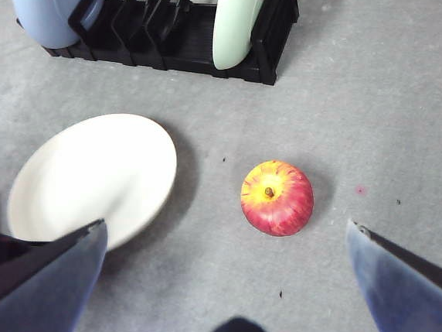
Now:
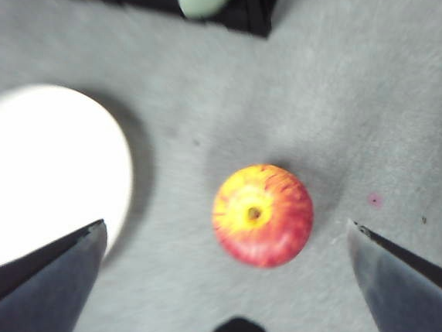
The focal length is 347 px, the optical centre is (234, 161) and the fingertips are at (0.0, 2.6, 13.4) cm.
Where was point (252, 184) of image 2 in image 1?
[267, 172]
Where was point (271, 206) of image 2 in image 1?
[281, 185]
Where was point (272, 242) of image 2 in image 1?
[283, 208]
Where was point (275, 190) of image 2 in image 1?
[283, 173]
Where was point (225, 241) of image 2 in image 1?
[249, 212]
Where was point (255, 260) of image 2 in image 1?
[272, 223]
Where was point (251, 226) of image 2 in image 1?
[268, 199]
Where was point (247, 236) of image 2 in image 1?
[265, 206]
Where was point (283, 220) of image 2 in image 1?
[290, 193]
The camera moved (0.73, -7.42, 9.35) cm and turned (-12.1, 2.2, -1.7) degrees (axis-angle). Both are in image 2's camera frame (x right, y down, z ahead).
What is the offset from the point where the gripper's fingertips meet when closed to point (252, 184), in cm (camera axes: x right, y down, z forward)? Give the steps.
Same point in image 1: (267, 172)
Lens distortion: small
Without the rotation = (267, 172) rotated by (12.1, -2.2, 1.7) degrees = (255, 99)
Shift in y = 99 - 184 = -85 px
Pixels from centre = 99 - 161 = -62 px
Depth = (focal length * move down - pixels from centre * move ahead) / shift = (347 * (-7.42) - (-62) * 9.35) / (-85) = (-2574.74 - (-579.7)) / (-85) = -1995.04 / (-85) = 23.5 cm
Right of the camera = (x - centre x) * depth / focal length = (252 - 234) * 23.5 / 347 = 1.2 cm
Down from the camera = (y - centre y) * depth / focal length = (184 - 161) * 23.5 / 347 = 1.6 cm
From the fingertips = (right, down, depth) - fingertips = (1.2, 1.6, 23.5) - (0.0, 2.6, 13.4) = (1.2, -1.0, 10.1) cm
Between the fingers? no
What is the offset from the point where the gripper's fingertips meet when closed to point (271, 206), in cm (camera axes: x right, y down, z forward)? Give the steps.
Same point in image 1: (281, 185)
Lens distortion: small
Without the rotation = (281, 185) rotated by (12.1, -2.2, 1.7) degrees = (268, 113)
Shift in y = 113 - 206 = -93 px
Pixels from centre = 113 - 161 = -48 px
Depth = (focal length * move down - pixels from centre * move ahead) / shift = (347 * (-7.42) - (-48) * 9.35) / (-93) = (-2574.74 - (-448.8)) / (-93) = -2125.94 / (-93) = 22.9 cm
Right of the camera = (x - centre x) * depth / focal length = (271 - 234) * 22.9 / 347 = 2.4 cm
Down from the camera = (y - centre y) * depth / focal length = (206 - 161) * 22.9 / 347 = 3.0 cm
From the fingertips = (right, down, depth) - fingertips = (2.4, 3.0, 22.9) - (0.0, 2.6, 13.4) = (2.4, 0.4, 9.5) cm
Between the fingers? no
